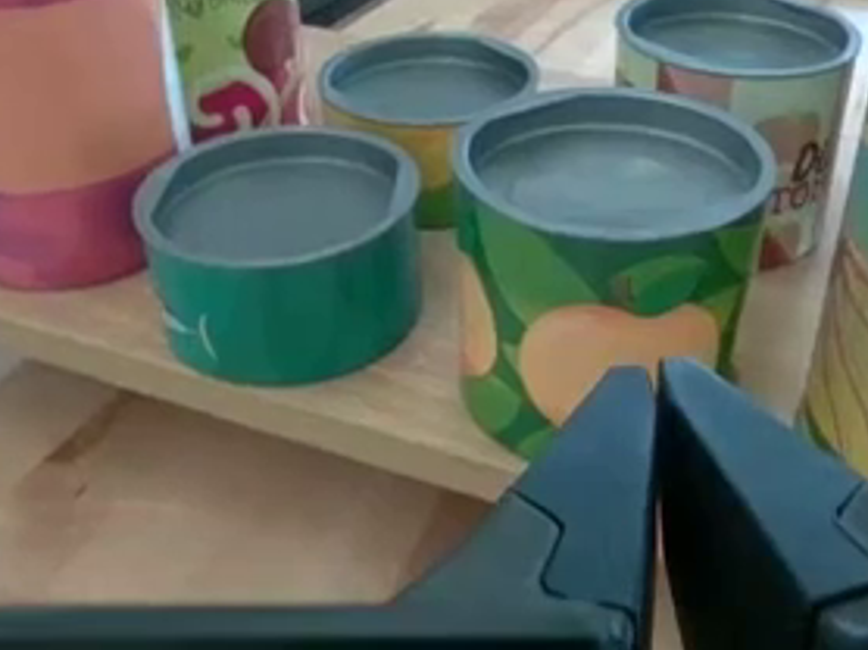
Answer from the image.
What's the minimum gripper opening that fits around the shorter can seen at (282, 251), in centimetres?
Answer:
5.9cm
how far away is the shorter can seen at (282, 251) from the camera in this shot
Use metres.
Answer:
0.230m
